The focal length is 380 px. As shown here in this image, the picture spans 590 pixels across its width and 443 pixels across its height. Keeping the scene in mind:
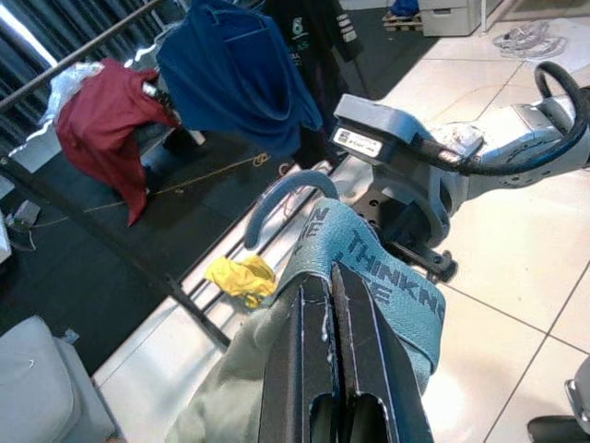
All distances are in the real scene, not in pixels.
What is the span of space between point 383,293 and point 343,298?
50 millimetres

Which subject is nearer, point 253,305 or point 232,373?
point 232,373

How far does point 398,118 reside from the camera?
0.675ft

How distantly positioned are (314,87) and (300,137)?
0.168 meters

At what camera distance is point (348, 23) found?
1.023m

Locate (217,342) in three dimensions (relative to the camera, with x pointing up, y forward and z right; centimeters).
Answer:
(-36.5, 111.4, -24.5)

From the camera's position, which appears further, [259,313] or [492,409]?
[492,409]

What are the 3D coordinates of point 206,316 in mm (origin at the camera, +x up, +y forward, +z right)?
(-277, 1084, -271)

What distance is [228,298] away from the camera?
3.941 ft

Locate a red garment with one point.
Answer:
[106, 125]

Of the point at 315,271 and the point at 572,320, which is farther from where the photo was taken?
the point at 572,320

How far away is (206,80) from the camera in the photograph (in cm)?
104.9

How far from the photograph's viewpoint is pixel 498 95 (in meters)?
1.452

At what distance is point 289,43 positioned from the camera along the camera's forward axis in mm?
1010

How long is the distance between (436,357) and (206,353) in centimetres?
107.5

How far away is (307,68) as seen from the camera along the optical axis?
1.051 meters

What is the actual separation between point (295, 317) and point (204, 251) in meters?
1.363

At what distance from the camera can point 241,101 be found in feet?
3.515
